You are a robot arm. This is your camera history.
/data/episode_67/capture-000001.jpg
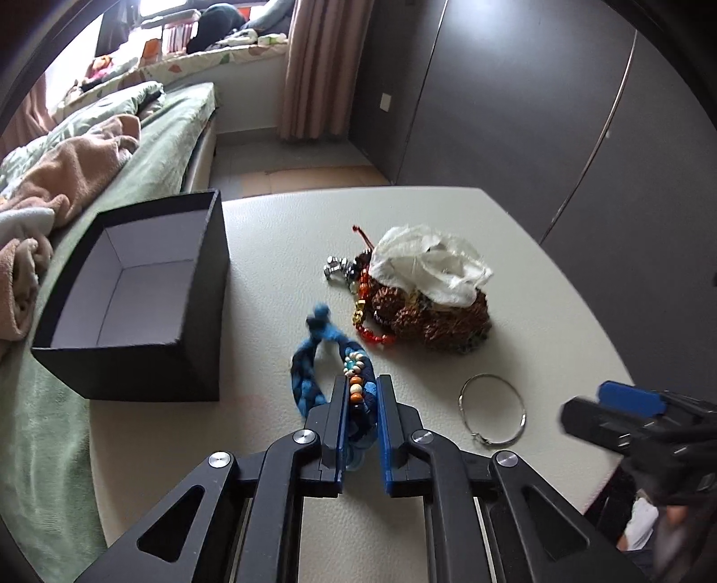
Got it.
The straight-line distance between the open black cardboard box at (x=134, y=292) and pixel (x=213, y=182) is forty-seven inches.
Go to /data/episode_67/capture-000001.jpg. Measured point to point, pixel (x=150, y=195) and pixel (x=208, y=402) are thirteen inches apart.
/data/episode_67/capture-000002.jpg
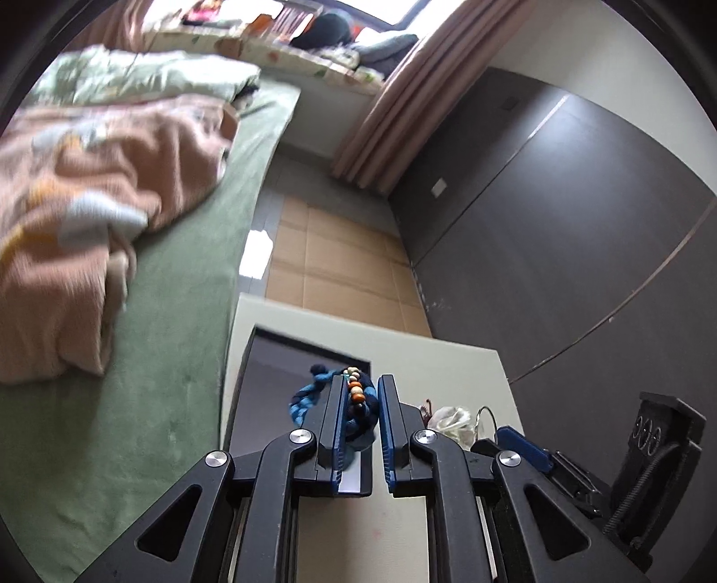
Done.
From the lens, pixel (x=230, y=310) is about eleven inches away.
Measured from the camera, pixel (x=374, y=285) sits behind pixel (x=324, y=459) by forty-two inches.
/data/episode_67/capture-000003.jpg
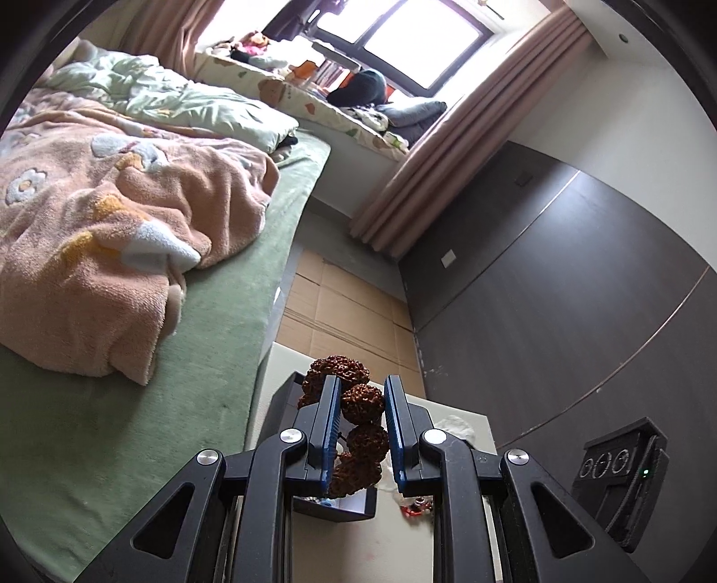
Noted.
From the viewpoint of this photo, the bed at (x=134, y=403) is seven inches away.
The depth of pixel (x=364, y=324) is forty-nine inches.
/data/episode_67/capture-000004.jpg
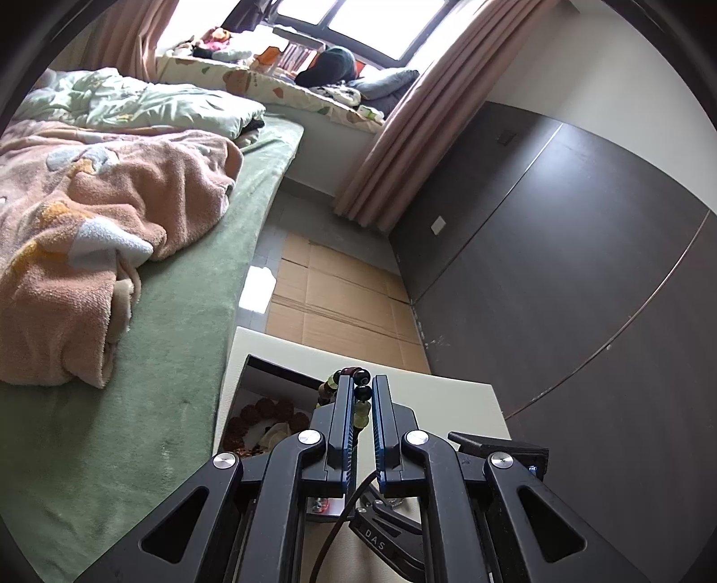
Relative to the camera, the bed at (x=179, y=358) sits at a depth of nine inches.
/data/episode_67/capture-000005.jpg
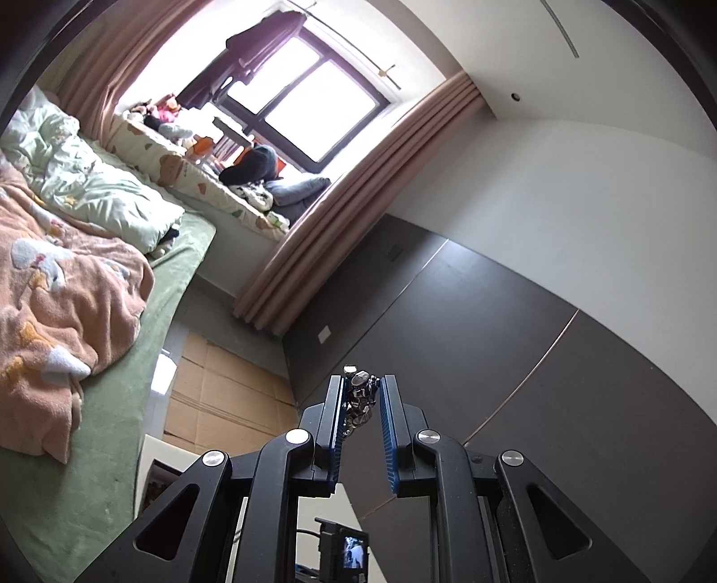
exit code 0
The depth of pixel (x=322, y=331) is sixty-five inches.
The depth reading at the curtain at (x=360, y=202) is sixty-three inches.
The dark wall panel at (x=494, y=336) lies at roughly thirty-four inches from the camera.
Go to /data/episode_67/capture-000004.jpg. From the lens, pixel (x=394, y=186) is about sixty inches away.
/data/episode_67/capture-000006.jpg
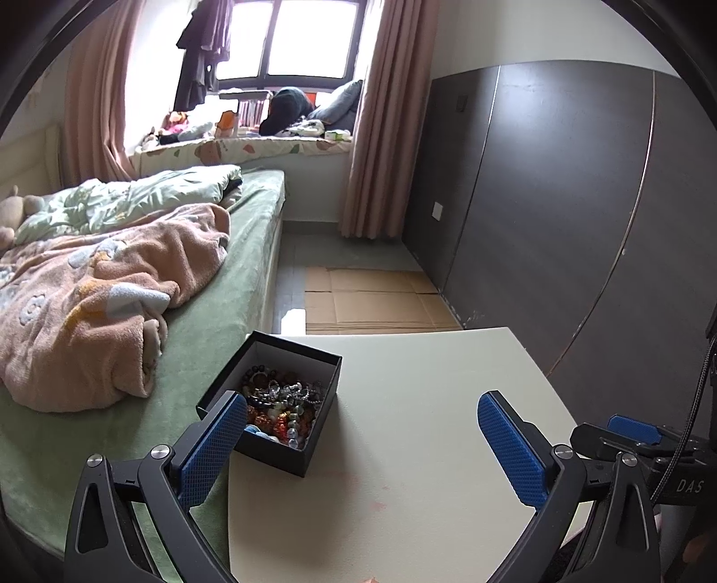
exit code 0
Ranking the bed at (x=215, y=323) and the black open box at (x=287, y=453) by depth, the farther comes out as the bed.
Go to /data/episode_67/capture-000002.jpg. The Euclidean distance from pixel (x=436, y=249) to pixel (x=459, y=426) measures forty-two inches.
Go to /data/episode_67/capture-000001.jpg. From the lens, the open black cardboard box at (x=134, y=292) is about six inches away.
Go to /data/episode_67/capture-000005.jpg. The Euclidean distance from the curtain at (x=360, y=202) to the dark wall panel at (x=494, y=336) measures forty-five inches.
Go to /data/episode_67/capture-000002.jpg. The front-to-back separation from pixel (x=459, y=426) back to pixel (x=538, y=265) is nineteen inches.
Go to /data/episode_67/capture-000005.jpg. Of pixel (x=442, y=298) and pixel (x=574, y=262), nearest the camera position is pixel (x=574, y=262).
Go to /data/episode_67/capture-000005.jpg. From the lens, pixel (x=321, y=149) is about ninety-three inches away.
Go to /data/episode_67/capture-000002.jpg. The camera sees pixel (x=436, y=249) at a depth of forty-nine inches.
